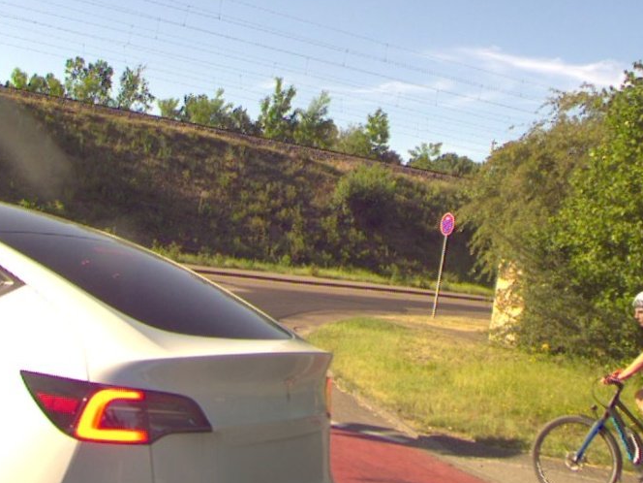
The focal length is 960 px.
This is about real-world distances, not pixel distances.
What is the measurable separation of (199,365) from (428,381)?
40.7 feet

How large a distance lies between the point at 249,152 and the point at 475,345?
95.9 feet

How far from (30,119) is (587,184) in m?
31.1

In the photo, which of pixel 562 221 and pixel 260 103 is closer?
pixel 562 221

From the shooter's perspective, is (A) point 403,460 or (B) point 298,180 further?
(B) point 298,180

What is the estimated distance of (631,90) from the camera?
57.6 ft

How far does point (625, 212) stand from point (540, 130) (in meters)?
5.48

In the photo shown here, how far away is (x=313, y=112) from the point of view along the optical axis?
213 ft

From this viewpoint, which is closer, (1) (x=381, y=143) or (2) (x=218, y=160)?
(2) (x=218, y=160)

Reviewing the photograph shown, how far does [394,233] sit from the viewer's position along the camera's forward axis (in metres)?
49.6

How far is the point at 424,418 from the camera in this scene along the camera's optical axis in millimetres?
12003

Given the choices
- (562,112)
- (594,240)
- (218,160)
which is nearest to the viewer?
(594,240)

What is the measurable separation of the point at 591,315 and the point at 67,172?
28.7m

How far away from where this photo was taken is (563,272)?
15742mm

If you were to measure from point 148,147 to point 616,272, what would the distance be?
107ft

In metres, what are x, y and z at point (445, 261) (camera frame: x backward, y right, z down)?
(-49.38, 6.21, 1.00)

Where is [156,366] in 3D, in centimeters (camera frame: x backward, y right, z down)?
(-272, -48, 34)

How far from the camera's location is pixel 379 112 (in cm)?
6732

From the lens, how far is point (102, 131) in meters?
44.5

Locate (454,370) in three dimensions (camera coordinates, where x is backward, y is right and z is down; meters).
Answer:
(-15.99, 2.14, 2.05)

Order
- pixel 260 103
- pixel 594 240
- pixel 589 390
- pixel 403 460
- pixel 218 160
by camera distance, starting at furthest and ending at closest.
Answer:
pixel 260 103
pixel 218 160
pixel 594 240
pixel 589 390
pixel 403 460

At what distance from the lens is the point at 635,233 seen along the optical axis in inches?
571

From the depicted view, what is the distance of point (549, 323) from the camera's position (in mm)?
16316
